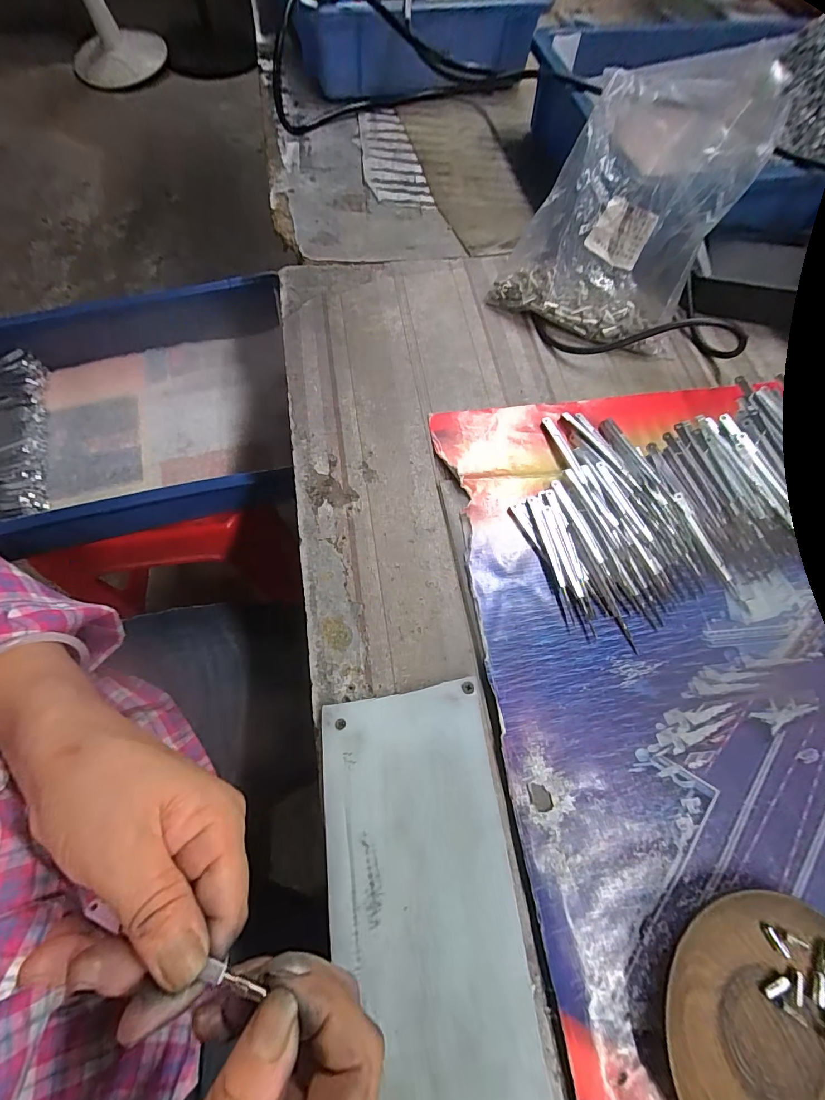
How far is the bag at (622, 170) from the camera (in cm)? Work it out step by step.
Endpoints: (757, 42), (598, 342)
Actual span ~ 28.4 cm
Span in pixels = sqrt((757 - 598)**2 + (342 - 42)**2) = 340 px
Focal length ~ 420 px
Depth = focal length * actual span / span in pixels = 420 * 28.4 / 340 = 35.1 cm
